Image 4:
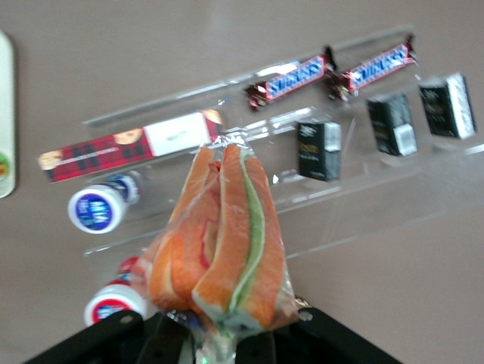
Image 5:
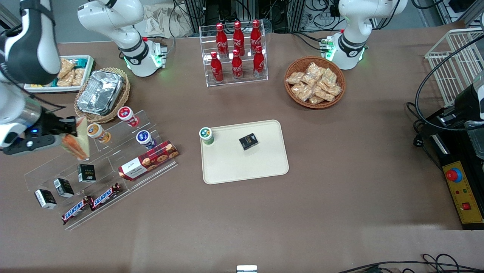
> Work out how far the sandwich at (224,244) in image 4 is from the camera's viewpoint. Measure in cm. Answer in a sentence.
The sandwich at (224,244) in image 4 has a depth from the camera of 10.9cm.
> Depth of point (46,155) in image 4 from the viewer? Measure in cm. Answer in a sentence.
In camera coordinates, point (46,155) in image 4 has a depth of 37.0cm.
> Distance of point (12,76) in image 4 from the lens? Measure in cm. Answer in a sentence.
Seen from the camera, point (12,76) in image 4 lies at a depth of 44.4cm.
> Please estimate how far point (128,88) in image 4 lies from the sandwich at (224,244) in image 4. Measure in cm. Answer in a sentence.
The vector from point (128,88) in image 4 to the sandwich at (224,244) in image 4 has a length of 42.7cm.
